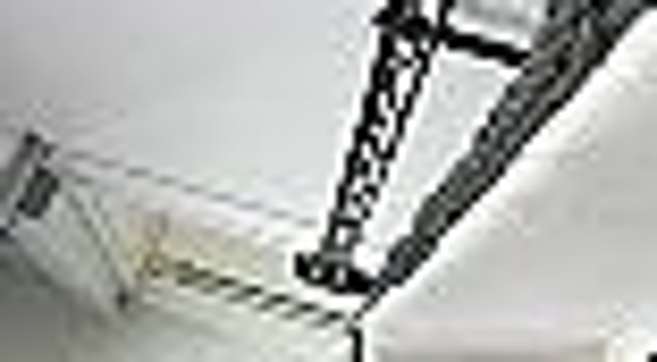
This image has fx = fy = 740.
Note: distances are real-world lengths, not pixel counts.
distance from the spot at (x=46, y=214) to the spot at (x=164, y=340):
1.10 m
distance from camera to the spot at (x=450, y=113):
1.10 m
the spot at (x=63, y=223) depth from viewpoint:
2.10 m
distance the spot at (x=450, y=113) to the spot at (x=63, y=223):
1.36 m
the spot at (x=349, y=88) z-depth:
1.14 m
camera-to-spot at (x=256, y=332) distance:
2.91 m
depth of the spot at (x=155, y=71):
1.28 m
